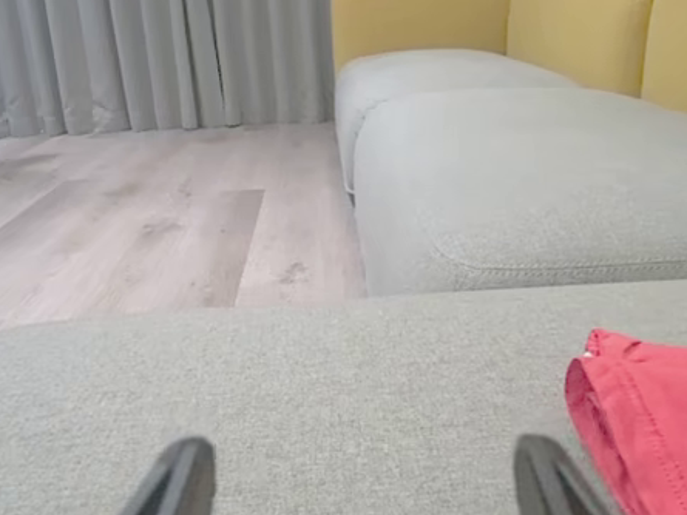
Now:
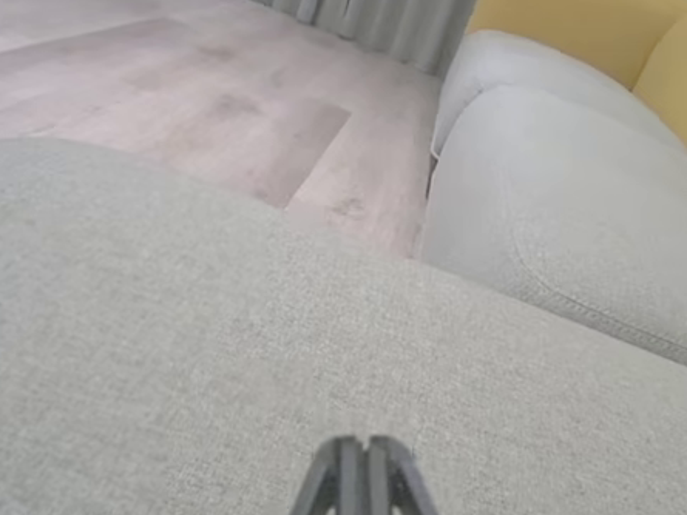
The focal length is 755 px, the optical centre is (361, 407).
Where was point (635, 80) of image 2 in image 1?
[504, 44]
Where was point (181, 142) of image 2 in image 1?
[120, 284]
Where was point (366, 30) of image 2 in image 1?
[249, 110]
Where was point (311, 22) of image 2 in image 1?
[198, 126]
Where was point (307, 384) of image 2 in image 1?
[243, 458]
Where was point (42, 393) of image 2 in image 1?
out of view
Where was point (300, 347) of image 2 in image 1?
[229, 428]
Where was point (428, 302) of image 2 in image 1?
[344, 335]
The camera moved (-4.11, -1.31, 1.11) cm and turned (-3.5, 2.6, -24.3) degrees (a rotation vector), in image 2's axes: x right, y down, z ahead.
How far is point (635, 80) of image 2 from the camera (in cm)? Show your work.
Same point in image 1: (504, 44)
Lens distortion: small
With the camera's turn undone = (504, 44) rotated by (3.5, -2.6, 24.3) degrees = (622, 78)
Parallax in x = 622 − 635 = -13 px
Pixels from centre = 622 − 361 = 261 px
Depth = (focal length × move right − pixels from centre × move ahead) / parallax = (755 × (-4.11) − 261 × 1.11) / (-13) = (-3103.05 − 289.71) / (-13) = -3392.76 / (-13) = 261.0 cm
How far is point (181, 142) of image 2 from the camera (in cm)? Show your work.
Same point in image 1: (120, 284)
Lens distortion: small
With the camera's turn undone = (120, 284) rotated by (3.5, -2.6, 24.3) degrees = (163, 137)
Parallax in x = 163 − 181 = -18 px
Pixels from centre = 163 − 361 = -198 px
Depth = (focal length × move right − pixels from centre × move ahead) / parallax = (755 × (-4.11) − (-198) × 1.11) / (-18) = (-3103.05 − (-219.78)) / (-18) = -2883.27 / (-18) = 160.2 cm
